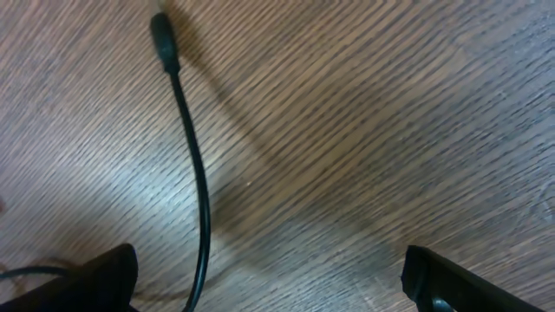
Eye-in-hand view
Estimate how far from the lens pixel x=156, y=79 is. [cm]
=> 11.4 centimeters.
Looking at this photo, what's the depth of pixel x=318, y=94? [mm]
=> 102 millimeters.
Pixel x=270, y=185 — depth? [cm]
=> 11.0 centimeters.
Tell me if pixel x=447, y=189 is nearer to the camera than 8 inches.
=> Yes.
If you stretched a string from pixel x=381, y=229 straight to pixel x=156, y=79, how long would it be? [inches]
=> 4.2 inches.
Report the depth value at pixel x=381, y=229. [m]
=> 0.104 meters.
